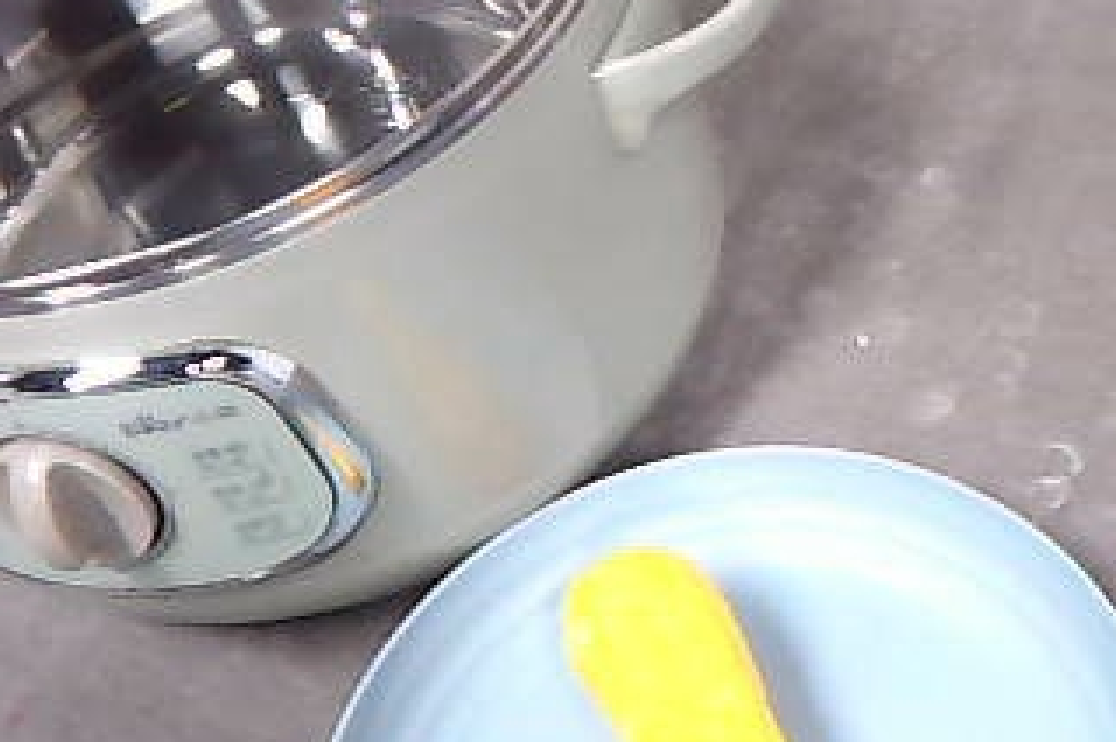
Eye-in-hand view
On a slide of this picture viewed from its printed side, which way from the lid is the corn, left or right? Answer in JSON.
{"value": "right"}
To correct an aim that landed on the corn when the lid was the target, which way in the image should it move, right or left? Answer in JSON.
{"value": "left"}
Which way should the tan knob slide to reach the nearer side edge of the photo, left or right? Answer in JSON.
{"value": "left"}
